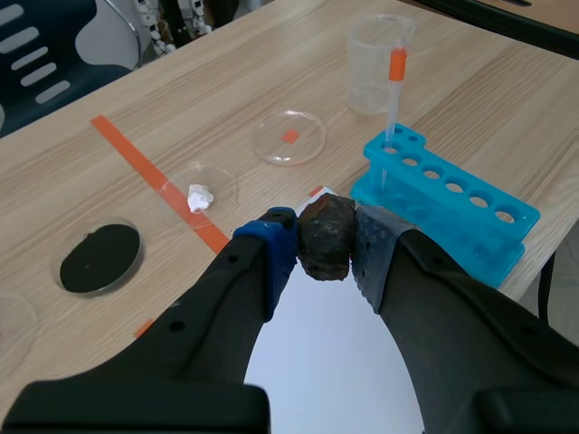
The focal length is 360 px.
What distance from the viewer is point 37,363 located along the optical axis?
296 mm

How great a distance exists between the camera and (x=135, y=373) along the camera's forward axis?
6.6 centimetres

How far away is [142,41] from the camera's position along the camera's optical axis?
5.632ft

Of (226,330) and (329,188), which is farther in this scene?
(329,188)

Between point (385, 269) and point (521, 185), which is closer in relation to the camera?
point (385, 269)

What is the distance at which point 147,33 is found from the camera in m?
1.71

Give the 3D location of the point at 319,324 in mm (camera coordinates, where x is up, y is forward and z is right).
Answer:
(-85, 301, 23)

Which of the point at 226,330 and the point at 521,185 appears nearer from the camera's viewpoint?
the point at 226,330

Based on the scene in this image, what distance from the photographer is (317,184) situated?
39.1cm

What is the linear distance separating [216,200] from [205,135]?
0.363 feet

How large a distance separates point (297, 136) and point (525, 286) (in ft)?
0.94

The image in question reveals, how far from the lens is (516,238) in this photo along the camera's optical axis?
0.836ft

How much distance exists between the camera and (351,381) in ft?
0.90

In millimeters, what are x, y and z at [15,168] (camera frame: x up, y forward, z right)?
(68, 436, -343)

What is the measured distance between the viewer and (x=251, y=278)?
10.4 centimetres

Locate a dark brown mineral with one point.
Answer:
(327, 238)
